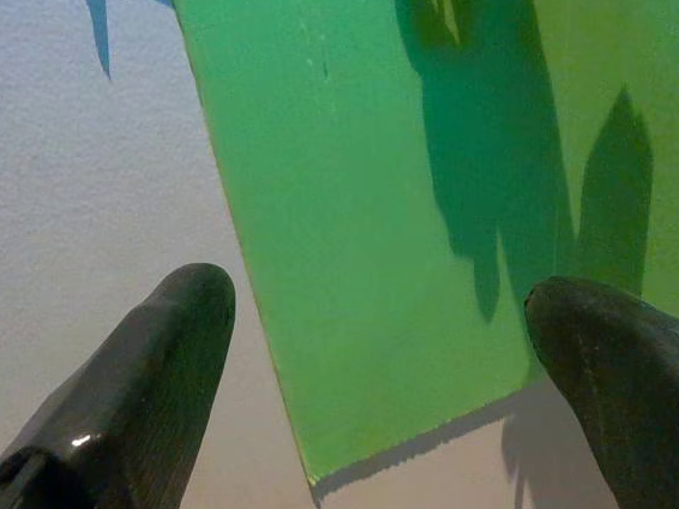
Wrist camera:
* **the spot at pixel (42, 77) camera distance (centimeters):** 17.2
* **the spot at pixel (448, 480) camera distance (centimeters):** 31.6
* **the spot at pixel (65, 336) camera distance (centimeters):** 20.3
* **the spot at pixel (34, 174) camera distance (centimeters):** 18.0
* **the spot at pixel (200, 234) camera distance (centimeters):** 20.9
